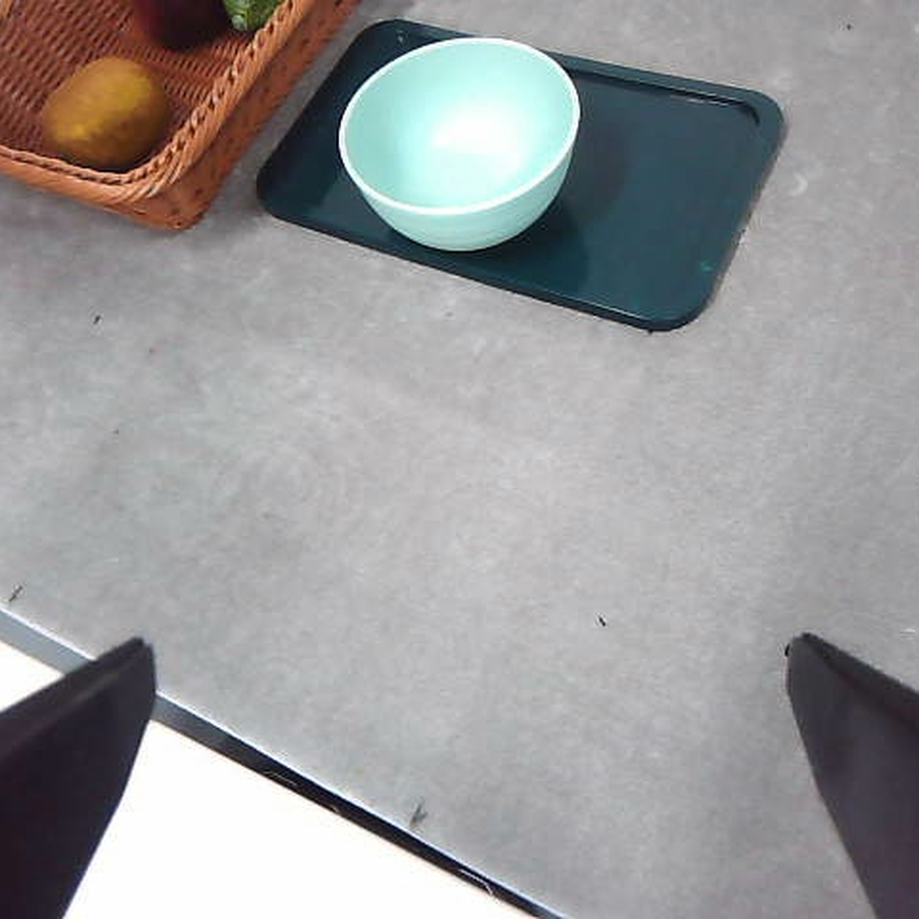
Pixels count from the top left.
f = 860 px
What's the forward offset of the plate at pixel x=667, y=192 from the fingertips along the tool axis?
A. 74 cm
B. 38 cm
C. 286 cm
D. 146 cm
B
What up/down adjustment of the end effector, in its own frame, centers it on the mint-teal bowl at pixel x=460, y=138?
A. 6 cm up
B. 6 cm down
A
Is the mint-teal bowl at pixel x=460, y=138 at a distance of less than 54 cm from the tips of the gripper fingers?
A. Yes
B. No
A
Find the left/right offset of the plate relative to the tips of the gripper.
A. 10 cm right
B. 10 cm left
A
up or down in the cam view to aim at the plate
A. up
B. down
A
